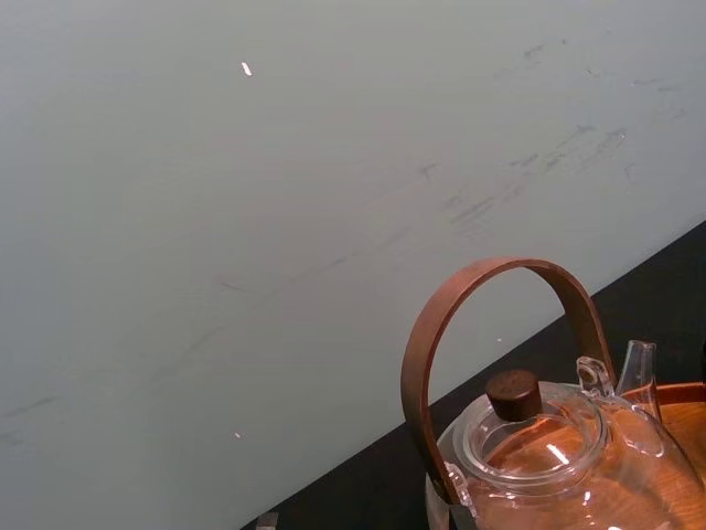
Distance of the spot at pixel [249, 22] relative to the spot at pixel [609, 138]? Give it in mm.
386 mm.
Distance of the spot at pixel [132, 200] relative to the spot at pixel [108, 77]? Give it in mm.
97 mm.
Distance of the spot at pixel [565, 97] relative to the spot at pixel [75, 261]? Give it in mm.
489 mm.
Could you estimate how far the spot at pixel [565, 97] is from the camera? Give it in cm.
44.9 cm.
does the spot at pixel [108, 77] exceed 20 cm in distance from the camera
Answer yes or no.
Yes.
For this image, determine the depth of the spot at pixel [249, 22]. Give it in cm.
36.0 cm.
